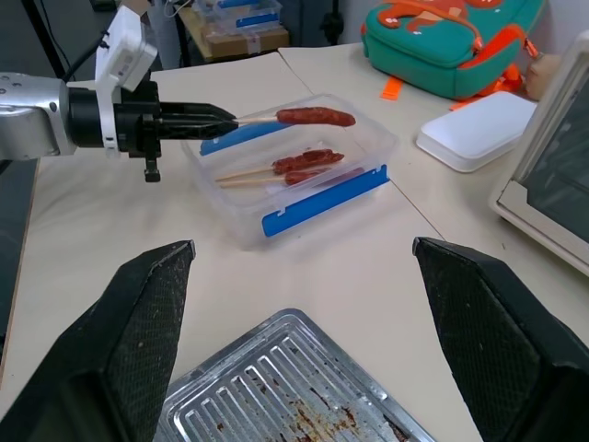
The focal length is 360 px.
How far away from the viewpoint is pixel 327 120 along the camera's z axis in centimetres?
38.2

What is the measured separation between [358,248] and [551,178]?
0.19 metres

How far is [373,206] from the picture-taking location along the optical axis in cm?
40.1

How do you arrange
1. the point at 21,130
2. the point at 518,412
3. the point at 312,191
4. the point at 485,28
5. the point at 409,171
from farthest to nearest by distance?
the point at 485,28
the point at 409,171
the point at 312,191
the point at 21,130
the point at 518,412

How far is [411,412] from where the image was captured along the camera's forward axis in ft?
0.82

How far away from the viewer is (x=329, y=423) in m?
0.25

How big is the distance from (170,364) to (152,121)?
0.26 m

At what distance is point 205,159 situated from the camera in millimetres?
418

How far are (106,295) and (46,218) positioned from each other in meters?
0.39

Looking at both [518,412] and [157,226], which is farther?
[157,226]

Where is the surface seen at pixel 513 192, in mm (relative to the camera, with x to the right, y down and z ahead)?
(223, -29, 361)

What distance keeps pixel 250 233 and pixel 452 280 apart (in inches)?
10.75

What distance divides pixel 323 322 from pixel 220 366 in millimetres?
89

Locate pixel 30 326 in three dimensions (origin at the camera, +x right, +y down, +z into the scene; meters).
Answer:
(-0.212, 0.085, 0.294)

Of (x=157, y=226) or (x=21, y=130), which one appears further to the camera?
(x=157, y=226)

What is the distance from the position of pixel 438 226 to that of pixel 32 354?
382 millimetres

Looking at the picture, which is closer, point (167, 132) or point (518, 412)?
point (518, 412)

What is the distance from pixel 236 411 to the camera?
0.840 feet

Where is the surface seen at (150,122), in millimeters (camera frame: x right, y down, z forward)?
(-113, -81, 294)

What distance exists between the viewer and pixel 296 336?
0.29 metres

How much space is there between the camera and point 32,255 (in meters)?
0.34

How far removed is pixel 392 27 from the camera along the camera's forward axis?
603 millimetres

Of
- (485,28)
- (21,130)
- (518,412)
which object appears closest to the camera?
(518,412)
